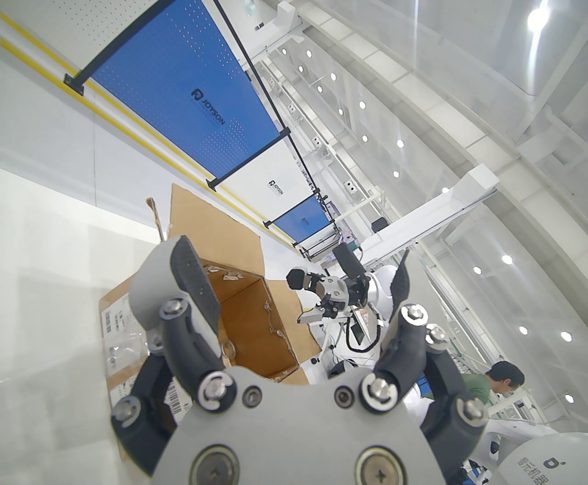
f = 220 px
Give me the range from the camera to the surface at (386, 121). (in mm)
Around 5928 millimetres.
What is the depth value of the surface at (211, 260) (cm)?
Roughly 40.3 centimetres.
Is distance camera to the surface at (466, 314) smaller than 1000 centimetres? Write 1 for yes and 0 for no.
1
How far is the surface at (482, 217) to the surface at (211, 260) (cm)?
It comes to 643.3 centimetres.
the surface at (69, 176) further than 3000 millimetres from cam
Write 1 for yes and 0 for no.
0
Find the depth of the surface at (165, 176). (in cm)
Its depth is about 191.7 centimetres.
